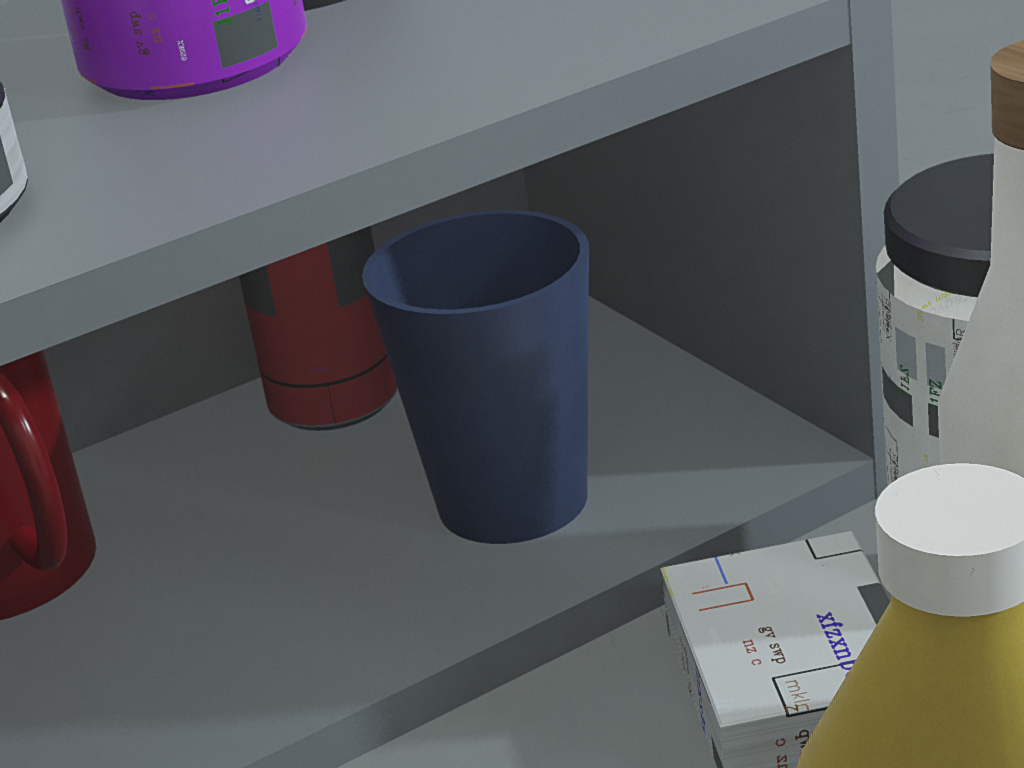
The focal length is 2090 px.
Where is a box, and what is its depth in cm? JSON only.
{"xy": [770, 641], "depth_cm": 64.3}
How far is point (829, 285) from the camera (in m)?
0.729
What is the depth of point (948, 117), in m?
1.038
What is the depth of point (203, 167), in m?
0.605
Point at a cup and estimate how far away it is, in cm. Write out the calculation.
Pixel: (491, 365)
Edges: (475, 212), (475, 541)
Apparent size = 541 - 212 = 329 px
Real size ≈ 11.5 cm
Depth = focal length * real size / apparent size = 2090 * 11.5 / 329 = 73.1 cm
